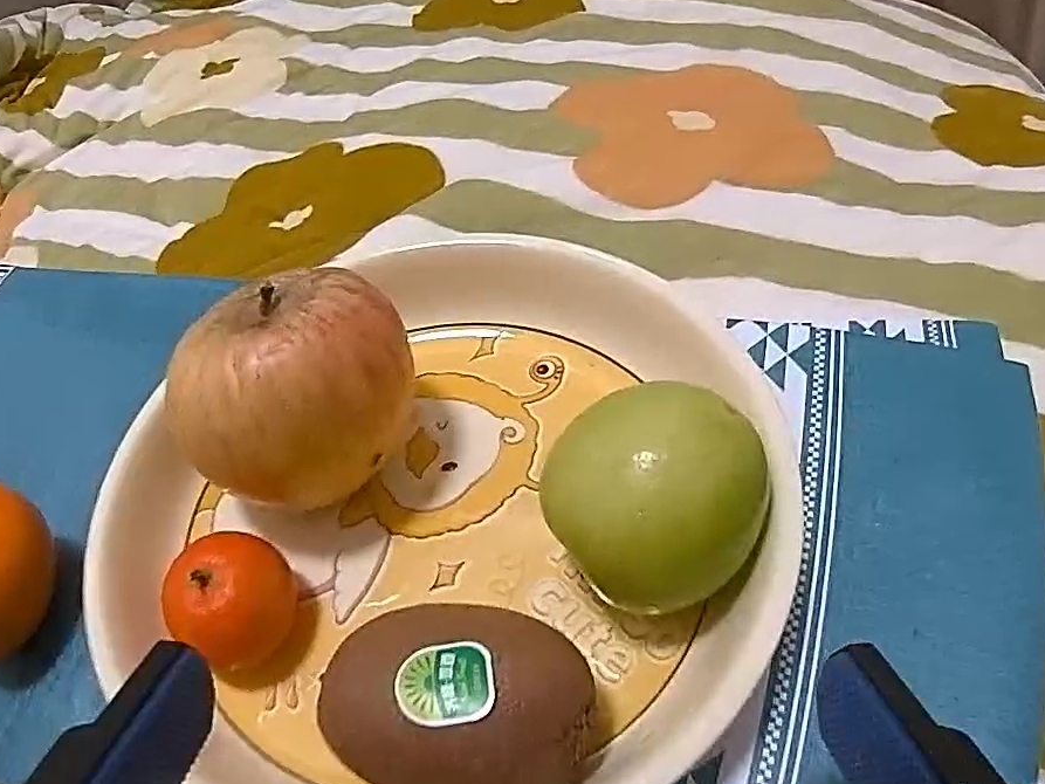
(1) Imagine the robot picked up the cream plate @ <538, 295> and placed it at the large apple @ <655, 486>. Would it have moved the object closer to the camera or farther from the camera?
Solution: Closer
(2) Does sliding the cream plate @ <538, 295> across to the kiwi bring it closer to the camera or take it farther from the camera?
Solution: Closer
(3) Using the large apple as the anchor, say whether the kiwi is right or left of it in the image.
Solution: Left
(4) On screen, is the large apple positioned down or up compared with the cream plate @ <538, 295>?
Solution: Down
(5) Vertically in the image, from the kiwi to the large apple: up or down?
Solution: Up
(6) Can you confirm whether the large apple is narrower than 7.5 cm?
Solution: Yes
